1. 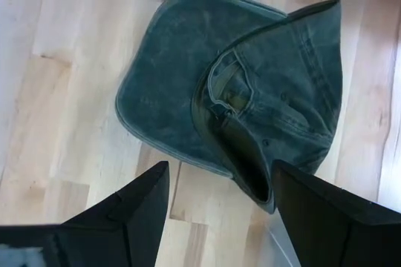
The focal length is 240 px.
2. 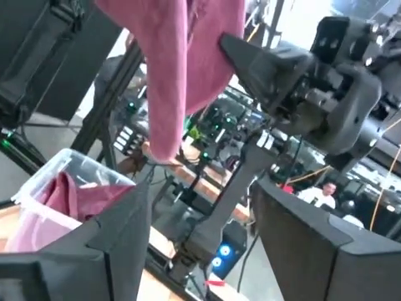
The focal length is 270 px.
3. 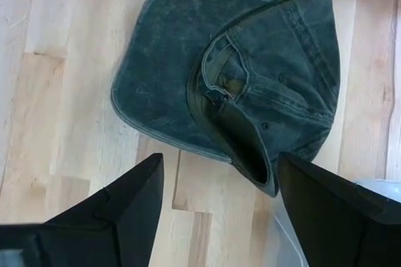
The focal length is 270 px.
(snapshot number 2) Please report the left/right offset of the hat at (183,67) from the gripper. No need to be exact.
Relative to the jaws, the side-to-side position of the hat at (183,67) is 10 millimetres left.
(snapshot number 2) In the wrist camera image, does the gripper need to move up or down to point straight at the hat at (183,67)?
For the jaws to point directly at the hat at (183,67), the camera frame direction is up.
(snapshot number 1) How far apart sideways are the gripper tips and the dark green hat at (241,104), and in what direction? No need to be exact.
Seen from the wrist camera, the dark green hat at (241,104) is offset from the fingertips by 31 millimetres right.
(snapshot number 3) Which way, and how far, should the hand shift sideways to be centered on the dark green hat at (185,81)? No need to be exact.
To be in line with the dark green hat at (185,81), the fingertips should slide 26 millimetres left.
